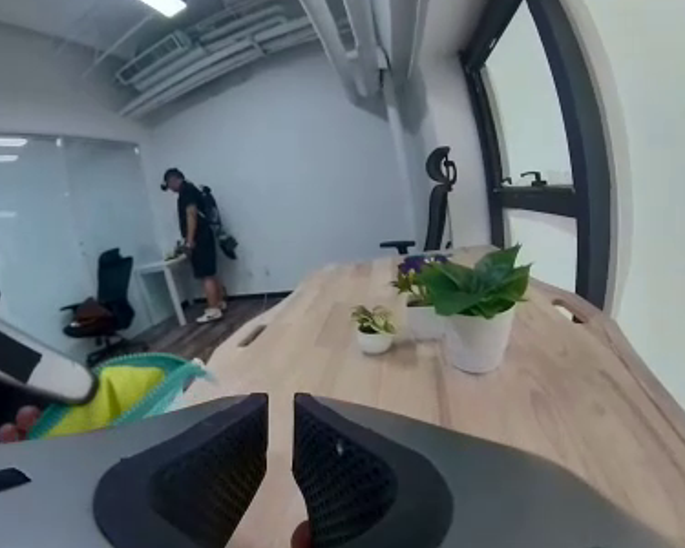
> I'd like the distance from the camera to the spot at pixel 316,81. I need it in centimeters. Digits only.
249.1
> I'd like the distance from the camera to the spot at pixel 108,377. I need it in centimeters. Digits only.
13.0
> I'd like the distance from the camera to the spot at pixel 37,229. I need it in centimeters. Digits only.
154.4
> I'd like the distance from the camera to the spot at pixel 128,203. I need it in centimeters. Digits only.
264.3
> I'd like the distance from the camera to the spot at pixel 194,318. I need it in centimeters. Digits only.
292.3
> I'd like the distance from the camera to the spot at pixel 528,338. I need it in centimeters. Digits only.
43.6
